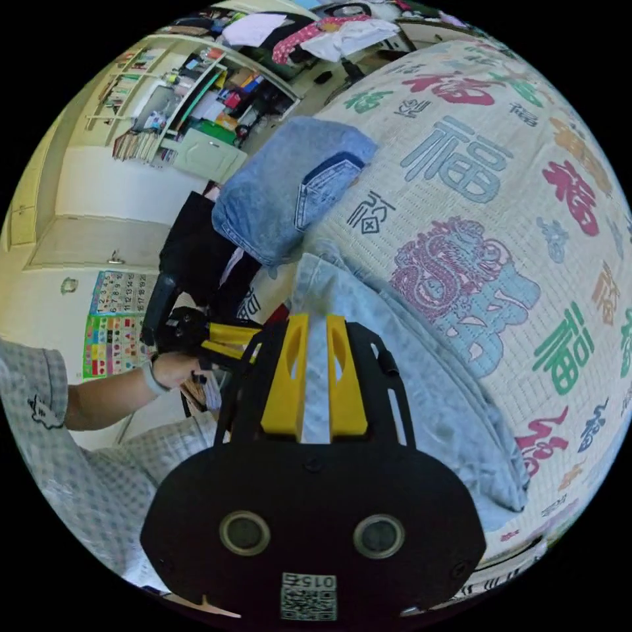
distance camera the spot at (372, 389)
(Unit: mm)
73mm
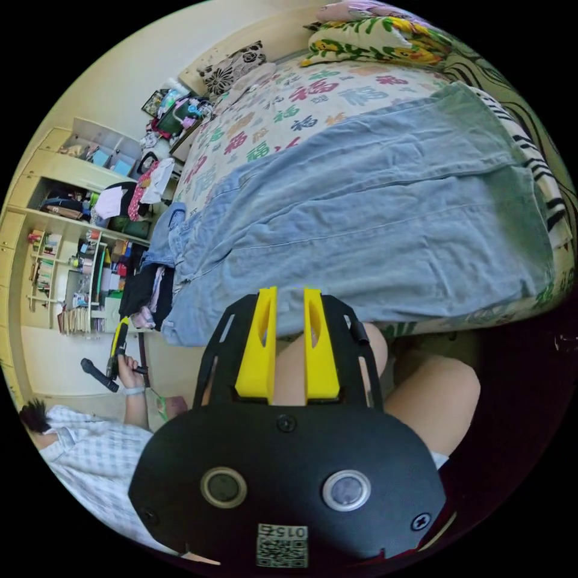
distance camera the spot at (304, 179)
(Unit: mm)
303mm
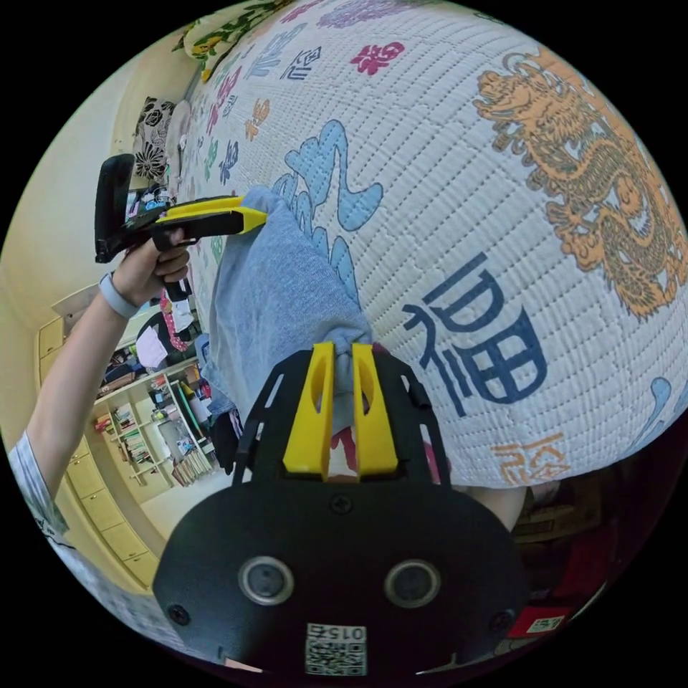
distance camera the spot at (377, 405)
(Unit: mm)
81mm
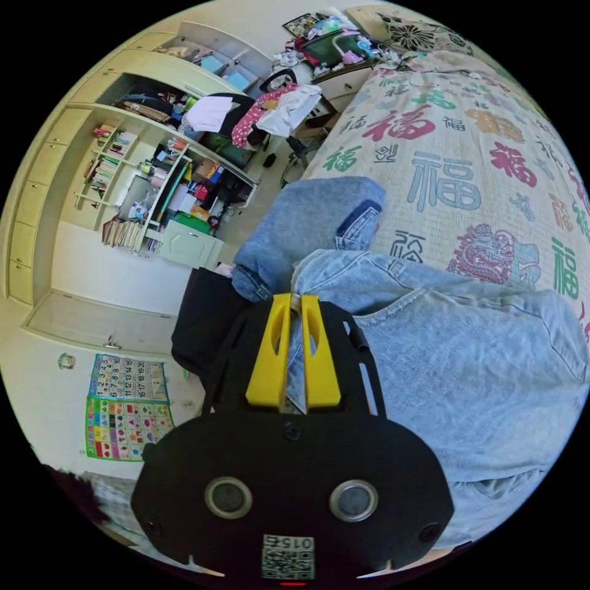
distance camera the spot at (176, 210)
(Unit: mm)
1465mm
